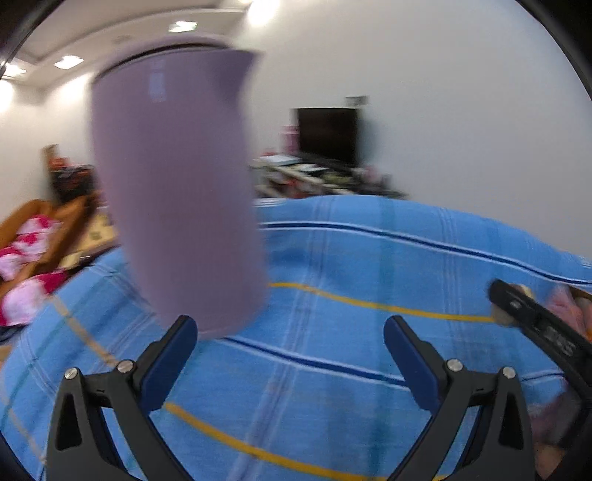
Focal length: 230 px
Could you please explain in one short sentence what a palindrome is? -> A palindrome is a word or phrase that reads the same forwards and backwards.
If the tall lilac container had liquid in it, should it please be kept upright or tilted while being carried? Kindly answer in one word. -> Upright
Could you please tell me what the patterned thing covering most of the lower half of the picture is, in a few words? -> A blue checked cloth
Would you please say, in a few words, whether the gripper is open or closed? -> It is open
Say the depth of the lilac kettle seen at (178, 192). -> 12.2 centimeters
